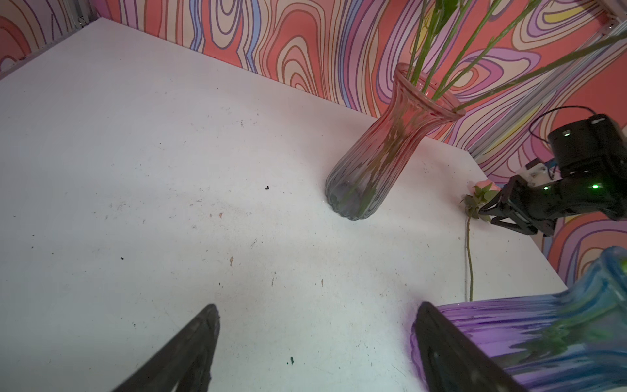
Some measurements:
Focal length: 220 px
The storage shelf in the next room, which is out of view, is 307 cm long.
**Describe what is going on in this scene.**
A white tabletop with dark specks holds an upright pinkish glass vase with green stems in it, and a purple and blue ribbed glass vessel lies at the lower right. A black robotic gripper at the right is by a flower lying on the table. Behind the table is a colourful surface with a swirling pattern.

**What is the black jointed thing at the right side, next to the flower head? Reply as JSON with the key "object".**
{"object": "robotic gripper"}

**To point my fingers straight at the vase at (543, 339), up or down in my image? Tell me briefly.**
Needs to go down.

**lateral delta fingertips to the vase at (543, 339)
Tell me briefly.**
Roughly 19.6cm to the right for the vase at (543, 339).

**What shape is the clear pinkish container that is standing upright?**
A cylinder with a flared rim

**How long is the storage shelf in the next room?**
The storage shelf in the next room is 307 cm long.

